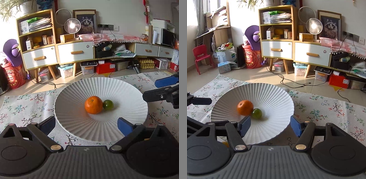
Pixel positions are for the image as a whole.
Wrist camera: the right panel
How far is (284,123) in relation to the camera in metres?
0.199

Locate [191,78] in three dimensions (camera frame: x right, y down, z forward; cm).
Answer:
(-149.5, -22.4, 134.1)

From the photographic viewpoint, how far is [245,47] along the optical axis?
123.1 cm

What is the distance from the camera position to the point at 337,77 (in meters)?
0.919

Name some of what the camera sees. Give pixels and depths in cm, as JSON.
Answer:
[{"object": "plate", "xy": [278, 96], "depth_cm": 28.3}]

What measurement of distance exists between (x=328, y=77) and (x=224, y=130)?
116.3 cm

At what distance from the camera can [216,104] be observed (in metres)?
0.244

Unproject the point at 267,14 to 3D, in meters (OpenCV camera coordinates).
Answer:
(-0.086, -0.815, 0.889)

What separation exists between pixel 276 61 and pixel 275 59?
1.60 inches

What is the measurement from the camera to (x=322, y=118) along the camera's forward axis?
24.6cm

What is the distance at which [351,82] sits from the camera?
88.9cm

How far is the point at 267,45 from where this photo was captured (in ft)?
3.521

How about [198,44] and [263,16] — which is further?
[198,44]

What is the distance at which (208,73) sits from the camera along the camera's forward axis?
1418mm

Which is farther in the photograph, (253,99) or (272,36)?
(272,36)

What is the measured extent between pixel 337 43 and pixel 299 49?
40.6cm

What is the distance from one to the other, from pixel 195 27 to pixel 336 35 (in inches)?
106.90

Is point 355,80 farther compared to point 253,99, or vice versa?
point 355,80
